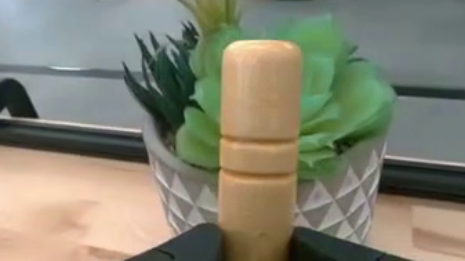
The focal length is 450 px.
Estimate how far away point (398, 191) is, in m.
0.35
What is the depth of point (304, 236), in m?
0.09
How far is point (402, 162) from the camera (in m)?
0.35
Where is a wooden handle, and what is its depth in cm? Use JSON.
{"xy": [262, 62], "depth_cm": 8.7}
